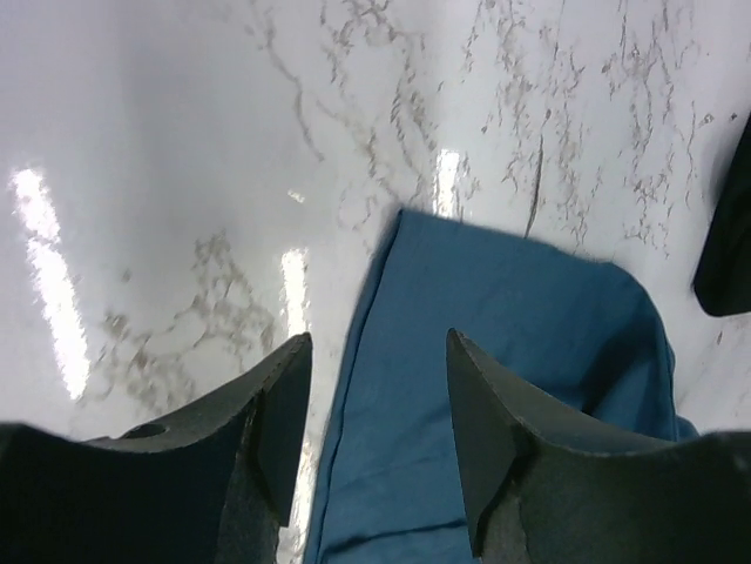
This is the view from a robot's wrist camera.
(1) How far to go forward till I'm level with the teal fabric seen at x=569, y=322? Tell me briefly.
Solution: Approximately 7.9 centimeters.
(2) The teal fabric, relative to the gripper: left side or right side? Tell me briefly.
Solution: From what I can see, right.
